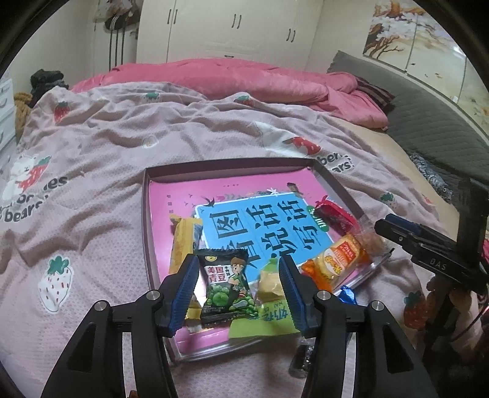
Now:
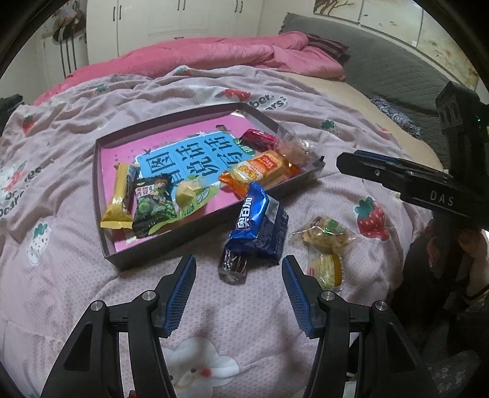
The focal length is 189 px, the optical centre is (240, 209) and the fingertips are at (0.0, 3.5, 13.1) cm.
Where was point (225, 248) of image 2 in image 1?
[302, 347]
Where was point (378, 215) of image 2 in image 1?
[421, 307]
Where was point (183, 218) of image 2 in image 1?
[270, 321]
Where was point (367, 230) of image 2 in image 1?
[410, 320]
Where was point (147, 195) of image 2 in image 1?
[224, 283]
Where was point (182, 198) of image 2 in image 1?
[268, 295]
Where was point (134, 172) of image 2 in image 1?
[198, 234]
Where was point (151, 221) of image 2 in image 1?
[228, 315]
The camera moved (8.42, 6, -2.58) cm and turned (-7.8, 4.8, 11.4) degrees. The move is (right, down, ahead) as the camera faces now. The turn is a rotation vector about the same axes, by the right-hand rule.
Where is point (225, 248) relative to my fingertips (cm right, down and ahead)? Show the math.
Same point in image 1: (302, 347)
Lens distortion: too large to triangulate
Estimated depth ~ 17.6 cm
Right of the camera = (x - centre x) * depth / focal length = (225 - 240) * 17.6 / 189 = -1.4 cm
Down from the camera = (y - centre y) * depth / focal length = (248 - 209) * 17.6 / 189 = 3.6 cm
From the fingertips = (right, down, depth) - fingertips = (-1.4, 3.6, 17.6) - (0.0, 3.5, 13.1) = (-1.4, 0.1, 4.5) cm
Would closing now pinch that exact spot? no
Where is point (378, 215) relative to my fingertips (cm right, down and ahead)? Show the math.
Same point in image 1: (421, 307)
Lens distortion: too large to triangulate
Estimated depth ~ 21.6 cm
Right of the camera ~ 19.7 cm
Down from the camera ~ 0.9 cm
From the fingertips = (right, down, depth) - fingertips = (19.7, 0.9, 21.6) - (0.0, 3.5, 13.1) = (19.7, -2.6, 8.5) cm
Would closing now pinch that exact spot? no
